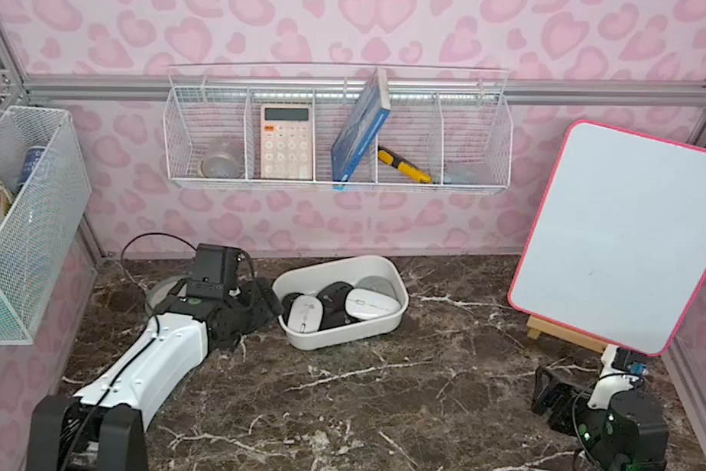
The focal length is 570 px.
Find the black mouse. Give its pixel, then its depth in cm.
(332, 297), 111.4 cm
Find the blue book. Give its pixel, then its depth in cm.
(362, 126), 90.7 cm
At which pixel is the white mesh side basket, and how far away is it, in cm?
(4, 297), 74.4 cm
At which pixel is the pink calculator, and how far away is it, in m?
(286, 128), 0.962 m
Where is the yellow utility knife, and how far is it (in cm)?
(403, 166), 99.6 cm
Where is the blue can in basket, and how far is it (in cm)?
(33, 154), 89.5 cm
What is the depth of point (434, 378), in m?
1.035
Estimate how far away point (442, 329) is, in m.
1.105
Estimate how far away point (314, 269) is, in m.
1.113
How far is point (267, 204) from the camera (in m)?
1.179
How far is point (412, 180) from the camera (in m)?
0.996
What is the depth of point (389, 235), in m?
1.243
